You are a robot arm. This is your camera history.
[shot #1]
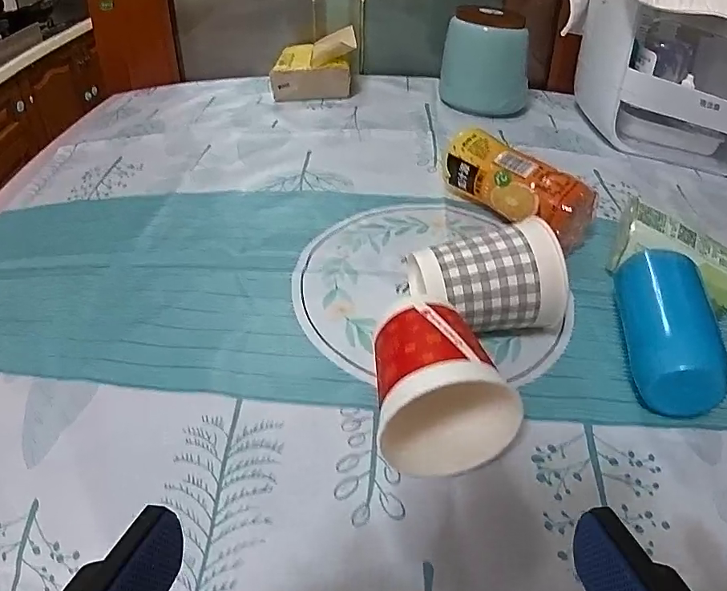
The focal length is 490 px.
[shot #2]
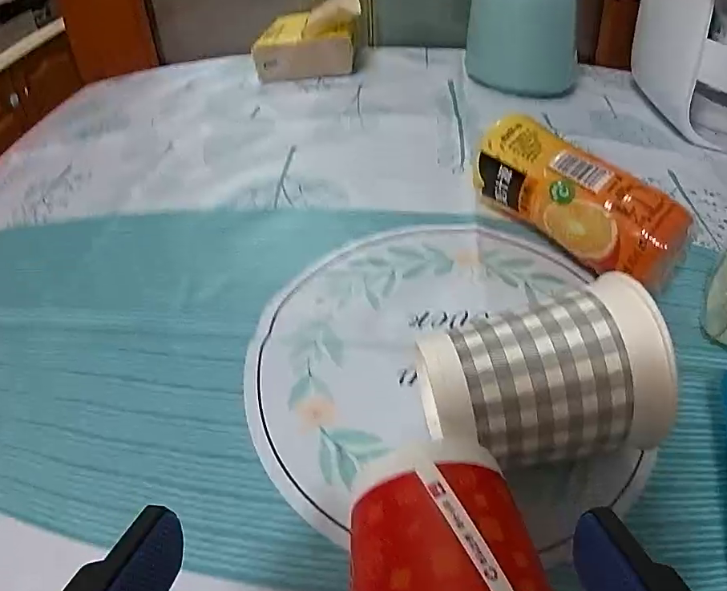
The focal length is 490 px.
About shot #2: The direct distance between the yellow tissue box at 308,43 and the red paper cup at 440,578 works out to 49.9 cm.
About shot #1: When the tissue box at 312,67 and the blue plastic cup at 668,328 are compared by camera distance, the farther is the tissue box.
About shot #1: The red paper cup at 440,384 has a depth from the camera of 20.6 cm.
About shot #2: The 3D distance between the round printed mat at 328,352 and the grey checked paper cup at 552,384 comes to 11.7 cm.
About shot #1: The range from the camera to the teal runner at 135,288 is 35.7 cm.
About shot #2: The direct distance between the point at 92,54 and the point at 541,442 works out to 79.0 cm.
